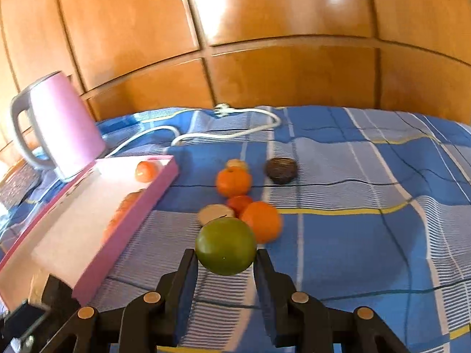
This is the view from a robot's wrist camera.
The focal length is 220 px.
Query: Of the two upright gridlines in a rule-of-thirds overlay, which one, left or right, is closer to the blue checked cloth @ <399, 210>? Answer in JSON.
Result: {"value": "right"}
Query: Which would a lidar pulse from the camera bounce back from sooner: the large orange @ <263, 218> or the green fruit @ <226, 240>? Answer in JSON.
Result: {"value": "the green fruit"}
Query: To slide the blue checked cloth @ <399, 210> away from the centre of the photo, which side of it should I push, left or right? Answer in JSON.
Result: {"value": "left"}
